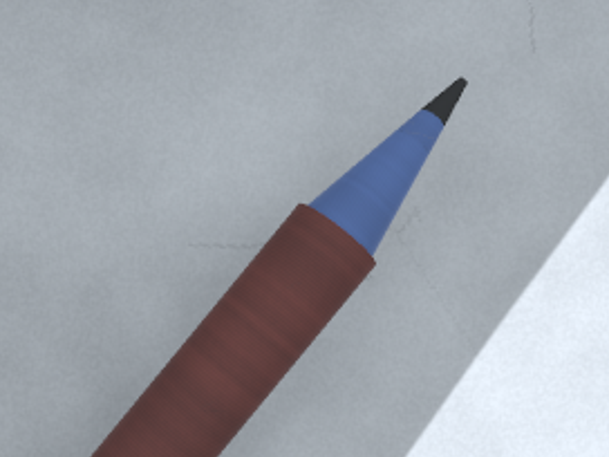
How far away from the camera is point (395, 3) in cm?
16.5

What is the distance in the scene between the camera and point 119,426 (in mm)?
143

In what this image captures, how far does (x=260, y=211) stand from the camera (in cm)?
15.9

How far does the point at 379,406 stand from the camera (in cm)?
16.1

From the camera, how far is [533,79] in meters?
0.168

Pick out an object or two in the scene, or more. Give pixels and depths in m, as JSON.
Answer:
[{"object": "marker", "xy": [166, 442], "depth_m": 0.138}]

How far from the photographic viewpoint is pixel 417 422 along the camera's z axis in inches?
6.39

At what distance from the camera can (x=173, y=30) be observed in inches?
6.23
